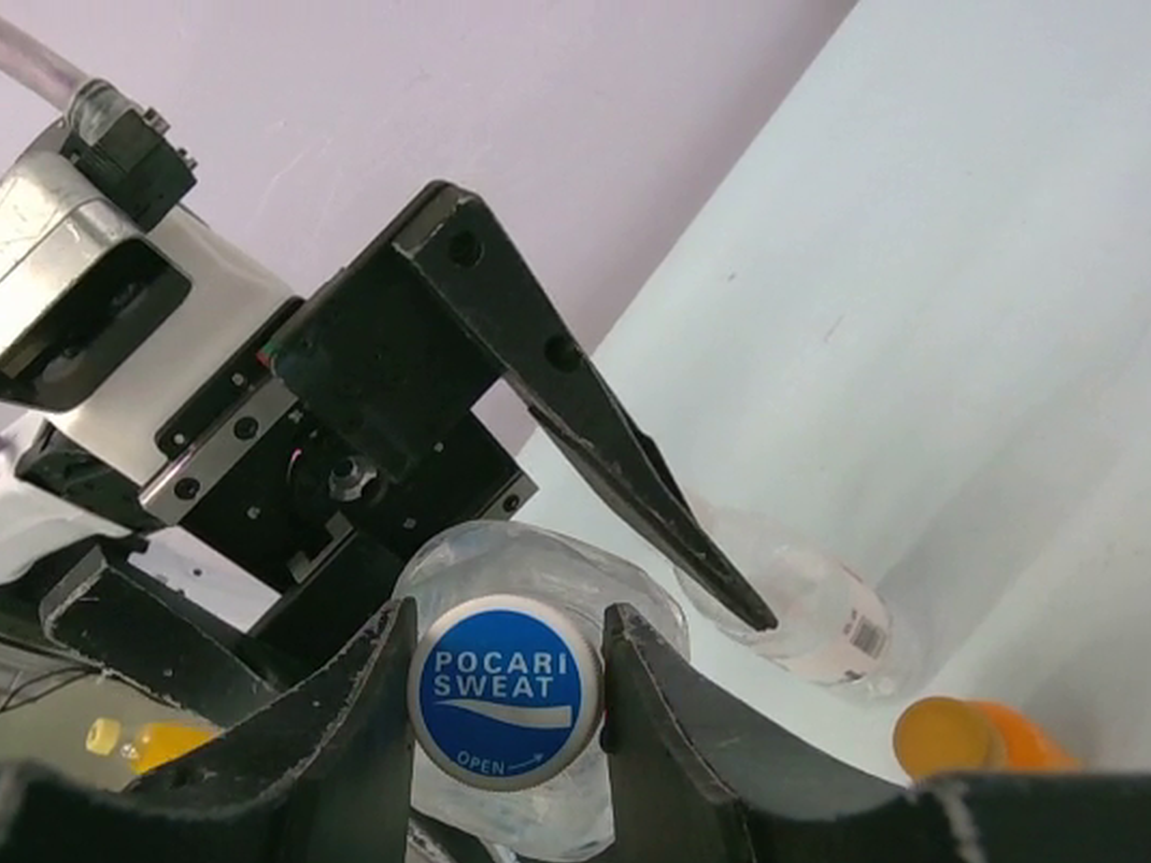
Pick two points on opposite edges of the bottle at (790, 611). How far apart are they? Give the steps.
Real size ≈ 6.1 cm
Opposite edges: (763, 657), (825, 554)
Size in pixels = √((825 - 763)² + (657 - 554)²) = 120 px
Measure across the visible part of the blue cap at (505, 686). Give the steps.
Real size ≈ 2.8 cm
Opposite edges: (505, 597), (505, 790)
Size in pixels = 790 - 597 = 193 px
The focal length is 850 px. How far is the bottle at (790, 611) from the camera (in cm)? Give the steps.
Depth = focal length · real size / size in pixels = 850 · 6.1 / 120 = 43.2 cm
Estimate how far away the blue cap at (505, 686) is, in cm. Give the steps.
Depth = focal length · real size / size in pixels = 850 · 2.8 / 193 = 12.3 cm
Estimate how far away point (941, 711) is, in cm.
36.2
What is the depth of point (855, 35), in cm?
78.9
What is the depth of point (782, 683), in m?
0.553
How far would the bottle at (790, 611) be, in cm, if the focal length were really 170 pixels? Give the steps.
Depth = focal length · real size / size in pixels = 170 · 6.1 / 120 = 8.6 cm
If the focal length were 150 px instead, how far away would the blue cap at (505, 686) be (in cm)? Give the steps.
Depth = focal length · real size / size in pixels = 150 · 2.8 / 193 = 2.2 cm
